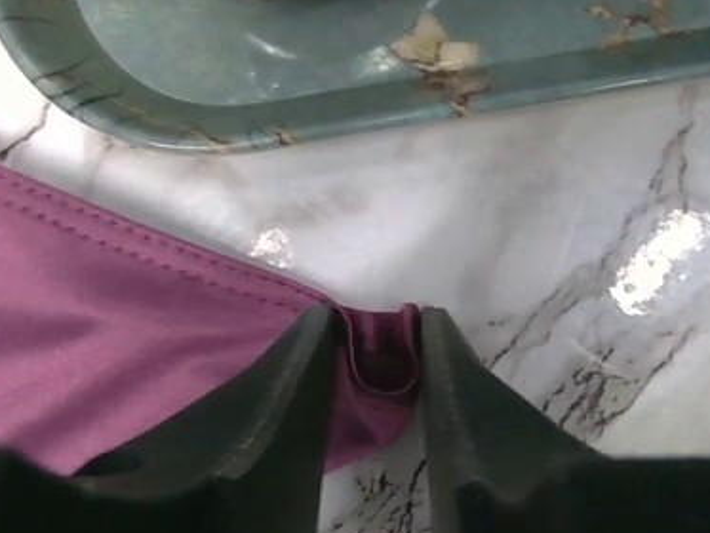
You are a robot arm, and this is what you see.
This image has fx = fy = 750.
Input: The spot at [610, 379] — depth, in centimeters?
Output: 15.1
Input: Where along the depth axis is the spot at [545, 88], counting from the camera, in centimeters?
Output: 13.0
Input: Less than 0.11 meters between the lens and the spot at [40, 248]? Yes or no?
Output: No
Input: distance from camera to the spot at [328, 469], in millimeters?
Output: 156
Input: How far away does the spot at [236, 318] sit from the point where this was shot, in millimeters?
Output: 153
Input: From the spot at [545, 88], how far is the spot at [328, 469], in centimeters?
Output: 8.7
